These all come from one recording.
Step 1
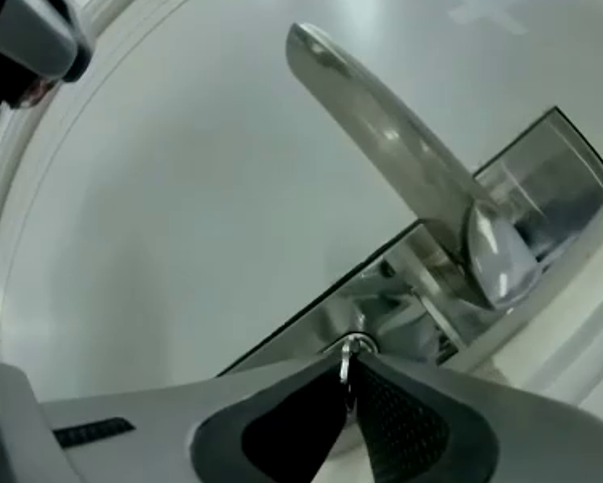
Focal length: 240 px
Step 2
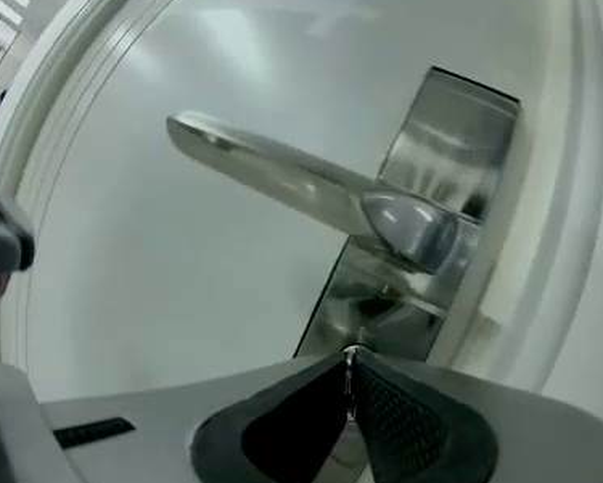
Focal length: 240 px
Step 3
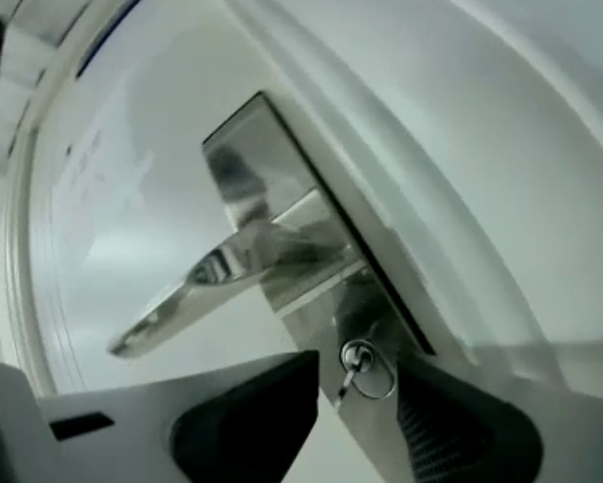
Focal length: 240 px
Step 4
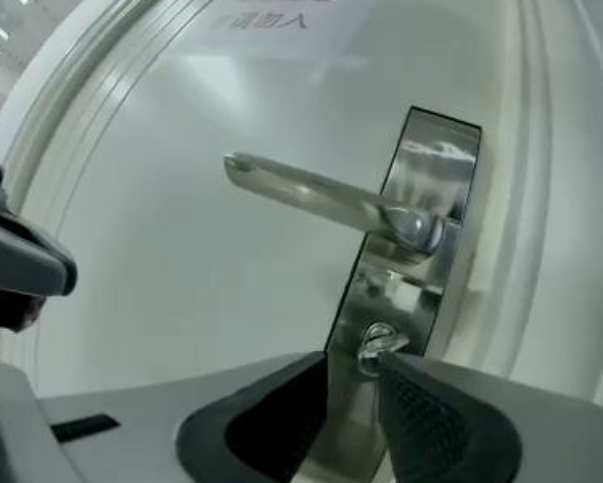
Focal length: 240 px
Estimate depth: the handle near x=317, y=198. It's roughly 13.2 cm from the lens.
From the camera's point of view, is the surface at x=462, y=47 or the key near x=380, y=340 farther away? The surface at x=462, y=47 is the more distant one.
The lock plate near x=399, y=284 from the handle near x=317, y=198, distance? Around 8.7 cm, point to point.
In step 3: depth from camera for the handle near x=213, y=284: 10.1 cm.
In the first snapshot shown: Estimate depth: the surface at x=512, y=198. It's about 10.3 cm away.
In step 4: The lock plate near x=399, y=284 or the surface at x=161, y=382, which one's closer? It's the lock plate near x=399, y=284.
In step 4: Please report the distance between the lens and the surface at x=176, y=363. Depth: 21.1 cm.
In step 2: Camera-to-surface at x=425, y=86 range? Depth: 13.6 cm.
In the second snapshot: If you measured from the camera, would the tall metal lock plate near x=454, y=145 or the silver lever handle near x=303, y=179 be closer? Should be the silver lever handle.
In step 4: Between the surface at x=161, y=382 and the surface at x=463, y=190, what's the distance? Around 32.4 cm, point to point.
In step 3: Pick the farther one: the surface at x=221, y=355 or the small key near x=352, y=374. Farther: the surface at x=221, y=355
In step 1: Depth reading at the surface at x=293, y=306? The depth is 14.8 cm.
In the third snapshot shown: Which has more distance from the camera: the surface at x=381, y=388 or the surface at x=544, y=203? The surface at x=381, y=388 is the farther one.
